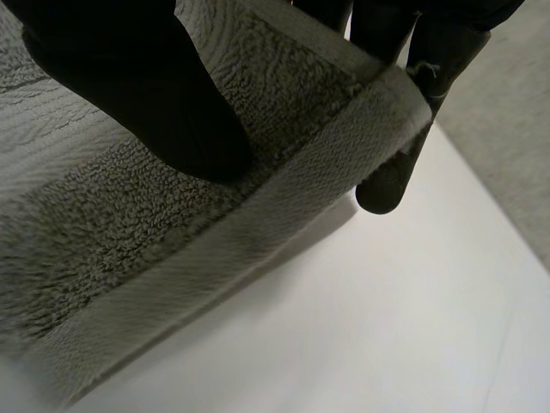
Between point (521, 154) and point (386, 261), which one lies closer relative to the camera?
point (386, 261)

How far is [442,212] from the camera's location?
16.21 inches

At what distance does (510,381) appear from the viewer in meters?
0.34

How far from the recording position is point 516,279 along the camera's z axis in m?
0.46

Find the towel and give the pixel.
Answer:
(130, 233)

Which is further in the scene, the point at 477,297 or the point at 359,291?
the point at 477,297

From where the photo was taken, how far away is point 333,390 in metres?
0.22

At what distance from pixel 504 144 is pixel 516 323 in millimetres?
275

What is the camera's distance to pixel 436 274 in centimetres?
33.6

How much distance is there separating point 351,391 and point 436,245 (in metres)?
0.20

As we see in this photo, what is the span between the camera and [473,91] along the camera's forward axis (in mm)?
532

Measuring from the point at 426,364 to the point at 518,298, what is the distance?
249 mm

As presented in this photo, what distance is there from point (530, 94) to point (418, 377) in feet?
1.49

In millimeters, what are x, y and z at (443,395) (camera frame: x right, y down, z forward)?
(143, 160, 279)

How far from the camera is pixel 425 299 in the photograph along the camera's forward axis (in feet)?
1.00

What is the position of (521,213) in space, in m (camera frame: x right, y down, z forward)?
(0.398, 0.016, 0.535)

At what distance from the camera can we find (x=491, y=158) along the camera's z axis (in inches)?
21.31

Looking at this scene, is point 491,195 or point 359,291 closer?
point 359,291
